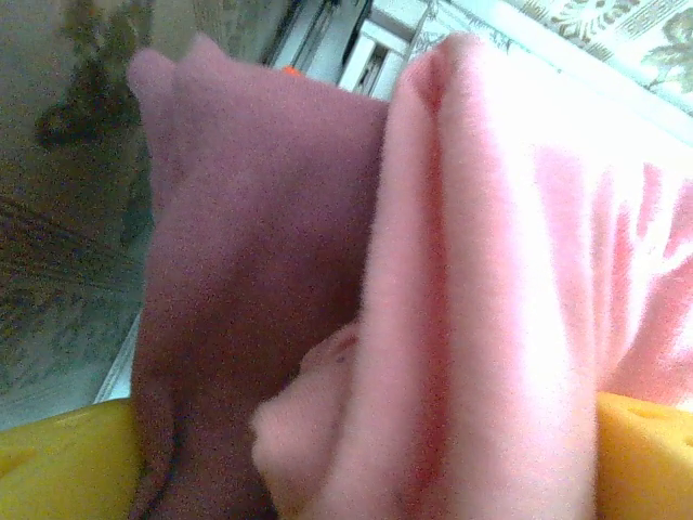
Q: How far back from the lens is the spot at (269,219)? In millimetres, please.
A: approx. 78 millimetres
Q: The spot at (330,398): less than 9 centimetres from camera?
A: yes
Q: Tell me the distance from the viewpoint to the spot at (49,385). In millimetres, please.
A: approx. 148 millimetres
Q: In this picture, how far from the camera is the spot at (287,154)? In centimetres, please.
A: approx. 7.8 centimetres
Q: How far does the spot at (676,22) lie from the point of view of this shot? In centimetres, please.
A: approx. 23.7 centimetres
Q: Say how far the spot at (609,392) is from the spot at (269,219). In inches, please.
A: approx. 3.3 inches
